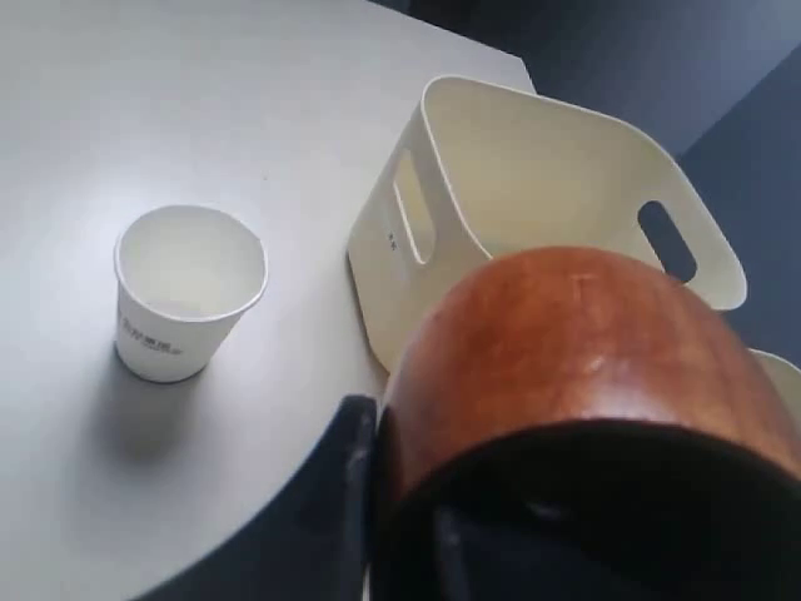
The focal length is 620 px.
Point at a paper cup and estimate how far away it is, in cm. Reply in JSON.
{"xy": [190, 266], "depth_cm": 34.8}
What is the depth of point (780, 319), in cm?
82.0
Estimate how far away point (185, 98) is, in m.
0.493
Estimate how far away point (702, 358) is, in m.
0.086
